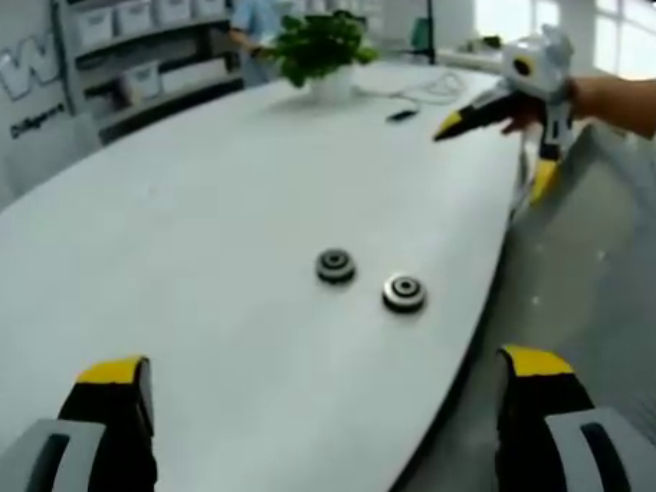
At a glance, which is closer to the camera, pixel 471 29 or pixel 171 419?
pixel 171 419

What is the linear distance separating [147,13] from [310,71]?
1.73 metres

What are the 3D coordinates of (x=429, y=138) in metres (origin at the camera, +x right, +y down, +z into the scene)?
(0.231, -0.237, 0.633)

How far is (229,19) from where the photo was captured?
1.88m

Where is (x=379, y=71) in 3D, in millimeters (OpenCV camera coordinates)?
(282, -924, 1425)

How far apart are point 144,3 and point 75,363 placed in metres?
2.31

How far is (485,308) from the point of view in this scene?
1.031 feet

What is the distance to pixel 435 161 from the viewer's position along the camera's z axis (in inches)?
21.09

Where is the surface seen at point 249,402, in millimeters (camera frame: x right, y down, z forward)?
(-64, 132, 227)

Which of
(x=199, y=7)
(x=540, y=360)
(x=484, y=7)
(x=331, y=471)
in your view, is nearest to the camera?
(x=540, y=360)

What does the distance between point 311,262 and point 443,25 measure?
5099 mm

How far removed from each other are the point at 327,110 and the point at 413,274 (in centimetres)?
69.7

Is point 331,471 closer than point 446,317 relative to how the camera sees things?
Yes

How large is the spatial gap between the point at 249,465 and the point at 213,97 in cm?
306.5

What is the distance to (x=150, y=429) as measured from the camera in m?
0.07

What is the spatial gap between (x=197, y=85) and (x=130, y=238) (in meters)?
2.28

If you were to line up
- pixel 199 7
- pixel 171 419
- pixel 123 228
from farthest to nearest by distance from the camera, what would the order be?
pixel 199 7, pixel 123 228, pixel 171 419

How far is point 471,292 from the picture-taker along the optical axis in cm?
30.0

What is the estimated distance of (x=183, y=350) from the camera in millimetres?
264

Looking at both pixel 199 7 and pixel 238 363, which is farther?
pixel 199 7

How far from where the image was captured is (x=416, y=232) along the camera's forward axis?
38.3 cm

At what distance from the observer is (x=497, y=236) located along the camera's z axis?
0.36m

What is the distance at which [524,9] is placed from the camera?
2726mm
